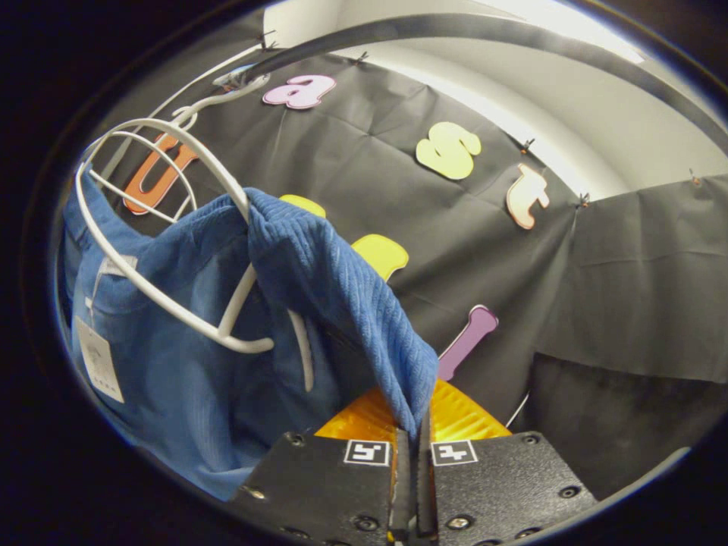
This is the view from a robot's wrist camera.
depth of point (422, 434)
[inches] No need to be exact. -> 3 in, roughly.
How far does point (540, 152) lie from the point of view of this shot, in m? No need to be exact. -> It's about 0.75 m away.
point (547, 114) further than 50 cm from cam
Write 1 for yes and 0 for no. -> 1
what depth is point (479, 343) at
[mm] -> I'd say 606 mm.
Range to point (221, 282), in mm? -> About 151 mm.
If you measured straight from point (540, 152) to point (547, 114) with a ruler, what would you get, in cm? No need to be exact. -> It comes to 110 cm.
